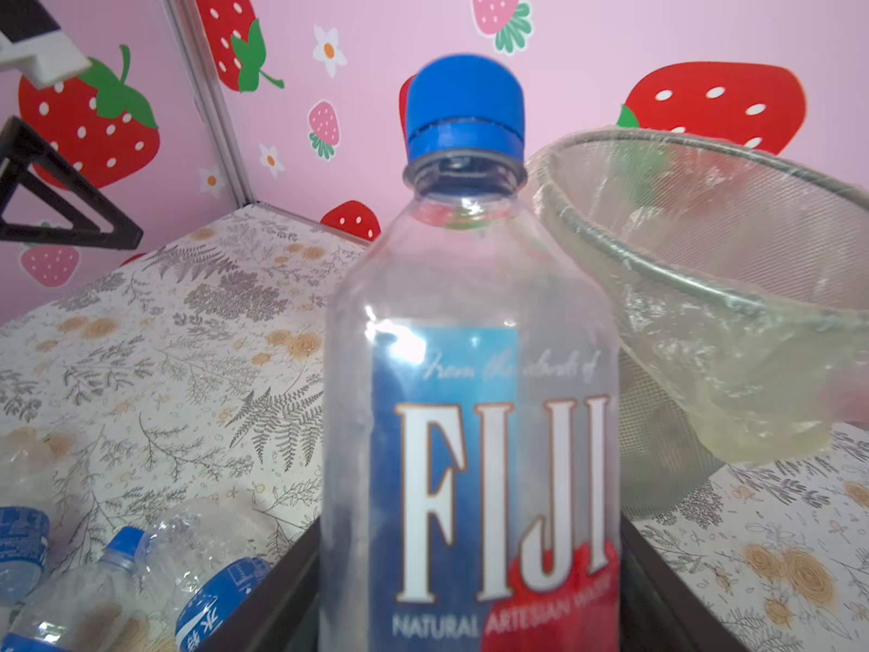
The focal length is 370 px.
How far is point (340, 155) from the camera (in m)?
0.661
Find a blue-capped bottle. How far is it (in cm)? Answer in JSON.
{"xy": [468, 521], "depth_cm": 5.8}
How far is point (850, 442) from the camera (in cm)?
46.9
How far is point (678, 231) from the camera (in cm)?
39.8
